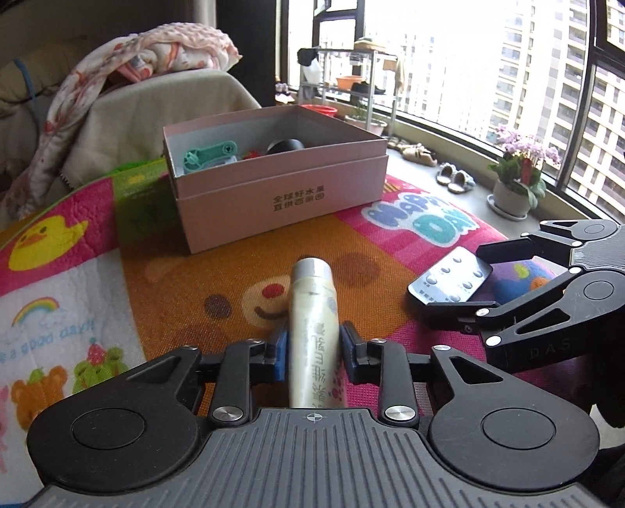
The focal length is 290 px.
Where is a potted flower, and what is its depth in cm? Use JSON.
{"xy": [515, 184], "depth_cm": 125.8}
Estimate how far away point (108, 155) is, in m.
0.355
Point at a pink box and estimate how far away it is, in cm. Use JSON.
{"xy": [281, 188], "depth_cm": 22.8}
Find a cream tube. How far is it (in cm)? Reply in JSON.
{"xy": [313, 297], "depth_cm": 14.2}
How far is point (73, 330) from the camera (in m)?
0.153
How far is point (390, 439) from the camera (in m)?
0.051
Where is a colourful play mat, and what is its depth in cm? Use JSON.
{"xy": [176, 274], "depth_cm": 20.5}
